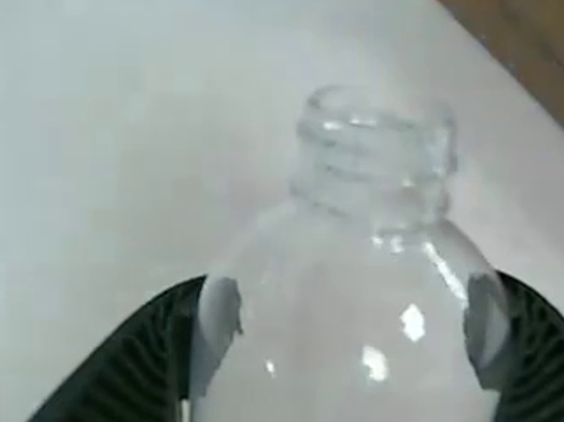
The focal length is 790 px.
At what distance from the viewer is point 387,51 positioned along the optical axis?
33.4 cm

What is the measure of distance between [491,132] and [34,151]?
0.584ft

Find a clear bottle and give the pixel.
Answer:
(337, 365)

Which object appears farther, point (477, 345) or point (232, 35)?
point (232, 35)

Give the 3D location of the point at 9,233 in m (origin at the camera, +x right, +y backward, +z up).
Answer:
(-0.098, -0.298, -0.008)

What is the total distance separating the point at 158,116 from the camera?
31.8cm

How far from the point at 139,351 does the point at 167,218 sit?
0.186 metres

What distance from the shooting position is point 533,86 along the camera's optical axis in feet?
1.035

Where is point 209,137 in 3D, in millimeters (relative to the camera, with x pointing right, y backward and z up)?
(-28, -311, 29)

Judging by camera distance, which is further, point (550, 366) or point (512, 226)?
point (512, 226)

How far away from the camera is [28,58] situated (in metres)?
0.339

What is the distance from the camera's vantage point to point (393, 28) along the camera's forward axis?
34.1 cm

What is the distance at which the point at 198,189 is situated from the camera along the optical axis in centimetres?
29.9

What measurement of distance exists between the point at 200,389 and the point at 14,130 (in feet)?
0.745

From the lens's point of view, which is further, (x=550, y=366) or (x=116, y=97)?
(x=116, y=97)

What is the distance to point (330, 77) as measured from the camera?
326 millimetres

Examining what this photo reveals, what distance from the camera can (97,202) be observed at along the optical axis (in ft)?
0.985

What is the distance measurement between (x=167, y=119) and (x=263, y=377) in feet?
0.693
